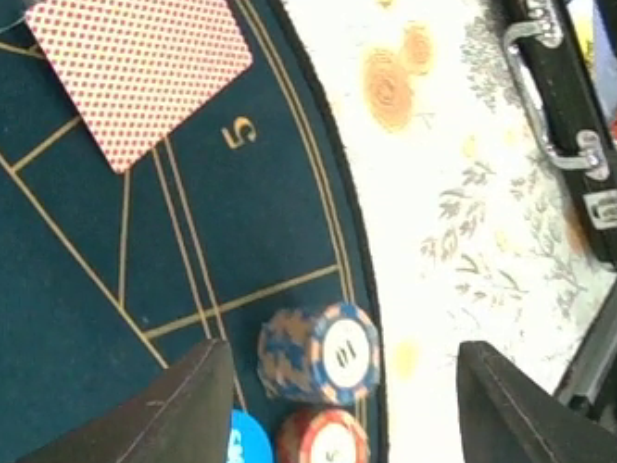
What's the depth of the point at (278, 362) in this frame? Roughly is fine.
32 centimetres
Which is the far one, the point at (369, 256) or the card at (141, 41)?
The point at (369, 256)
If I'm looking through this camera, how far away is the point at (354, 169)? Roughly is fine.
39 centimetres
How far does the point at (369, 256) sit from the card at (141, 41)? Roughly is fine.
15 centimetres
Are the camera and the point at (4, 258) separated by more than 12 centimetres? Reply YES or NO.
YES
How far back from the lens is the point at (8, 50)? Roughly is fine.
27 centimetres
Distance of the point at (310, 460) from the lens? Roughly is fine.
33 centimetres
